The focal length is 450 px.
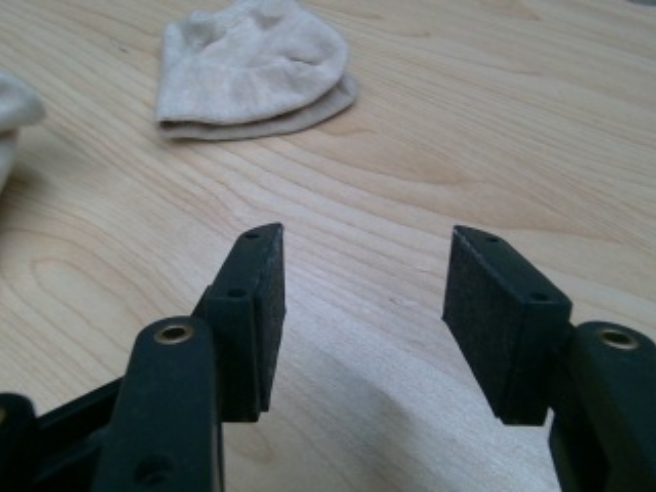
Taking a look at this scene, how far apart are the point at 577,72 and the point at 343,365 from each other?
20.8cm

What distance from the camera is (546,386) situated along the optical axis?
0.252ft

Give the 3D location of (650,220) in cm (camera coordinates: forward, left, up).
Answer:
(17.2, -12.6, 1.0)

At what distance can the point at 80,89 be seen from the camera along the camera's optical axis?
209 millimetres

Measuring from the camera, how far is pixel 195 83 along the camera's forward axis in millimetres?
188

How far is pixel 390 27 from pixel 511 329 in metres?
0.228

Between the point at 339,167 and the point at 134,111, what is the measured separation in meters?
0.098

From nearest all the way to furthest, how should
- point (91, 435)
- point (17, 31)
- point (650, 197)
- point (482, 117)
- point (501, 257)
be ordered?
point (91, 435) → point (501, 257) → point (650, 197) → point (482, 117) → point (17, 31)

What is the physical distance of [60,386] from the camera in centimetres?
12.5

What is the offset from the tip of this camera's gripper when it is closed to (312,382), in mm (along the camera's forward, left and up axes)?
(17, 14, -31)

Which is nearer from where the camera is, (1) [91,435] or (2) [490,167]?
(1) [91,435]

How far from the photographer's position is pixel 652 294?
0.151m

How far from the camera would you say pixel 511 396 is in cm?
7.8

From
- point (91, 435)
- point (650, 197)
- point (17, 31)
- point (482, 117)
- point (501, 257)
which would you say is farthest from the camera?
point (17, 31)

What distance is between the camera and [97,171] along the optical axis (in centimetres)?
17.7

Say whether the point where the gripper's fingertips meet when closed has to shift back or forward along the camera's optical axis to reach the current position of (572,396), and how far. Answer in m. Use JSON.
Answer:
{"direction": "back", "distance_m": 0.044}

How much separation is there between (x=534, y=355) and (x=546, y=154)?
0.476 ft

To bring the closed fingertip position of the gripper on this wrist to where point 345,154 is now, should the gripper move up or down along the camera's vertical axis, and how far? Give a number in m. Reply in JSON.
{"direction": "up", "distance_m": 0.047}

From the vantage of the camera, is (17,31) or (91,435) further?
(17,31)

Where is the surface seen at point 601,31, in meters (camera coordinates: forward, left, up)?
(0.264, -0.164, 0.128)

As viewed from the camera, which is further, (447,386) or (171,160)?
(171,160)

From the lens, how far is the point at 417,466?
0.116 metres

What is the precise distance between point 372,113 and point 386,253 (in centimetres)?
8.0

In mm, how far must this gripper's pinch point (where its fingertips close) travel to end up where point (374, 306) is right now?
35

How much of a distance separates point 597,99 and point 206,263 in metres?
0.205

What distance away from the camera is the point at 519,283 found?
78 mm

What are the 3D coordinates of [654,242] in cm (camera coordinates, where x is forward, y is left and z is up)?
(16.5, -12.2, 0.1)
